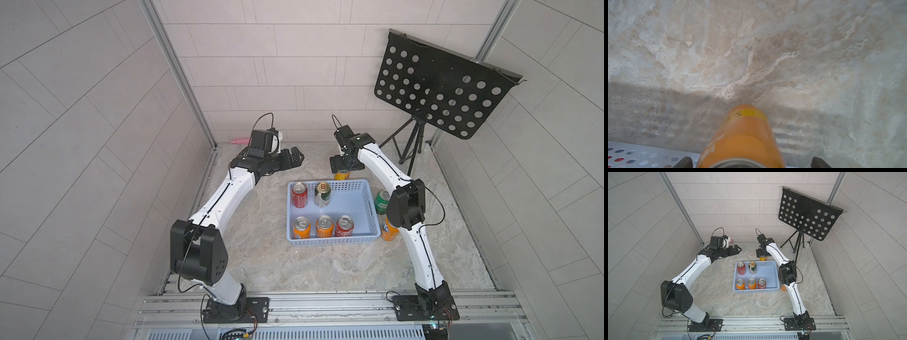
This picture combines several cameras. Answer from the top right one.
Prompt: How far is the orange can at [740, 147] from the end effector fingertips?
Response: Approx. 21 mm.

